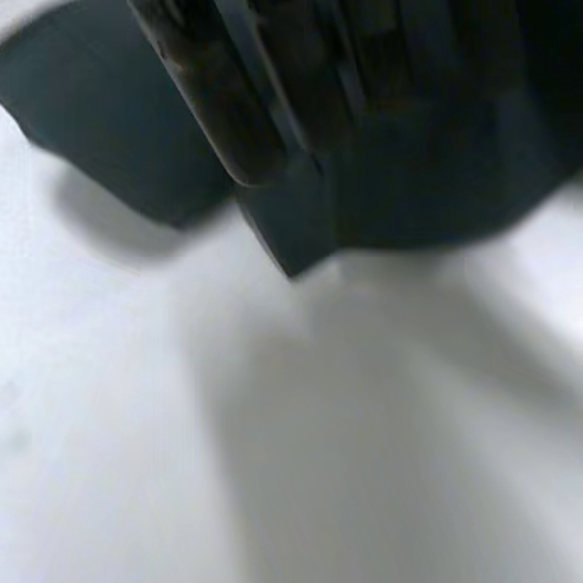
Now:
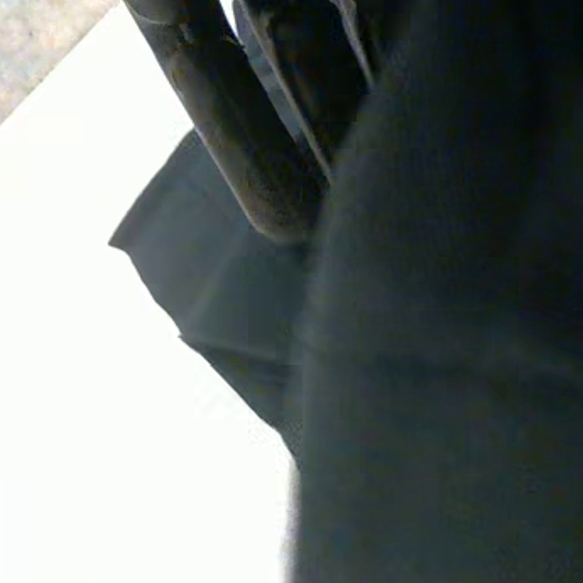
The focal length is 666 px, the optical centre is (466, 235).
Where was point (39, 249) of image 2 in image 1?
out of view
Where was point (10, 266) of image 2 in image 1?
out of view
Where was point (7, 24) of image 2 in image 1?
out of view
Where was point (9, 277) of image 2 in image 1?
out of view
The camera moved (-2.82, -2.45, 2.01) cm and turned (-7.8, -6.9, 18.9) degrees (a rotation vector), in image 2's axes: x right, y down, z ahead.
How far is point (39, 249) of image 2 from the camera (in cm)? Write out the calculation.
Match in image 1: out of view, so can't triangulate
Estimated depth ≈ 45.0 cm
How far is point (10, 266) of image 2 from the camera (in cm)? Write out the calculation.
Match in image 1: out of view, so can't triangulate
Estimated depth ≈ 45.3 cm
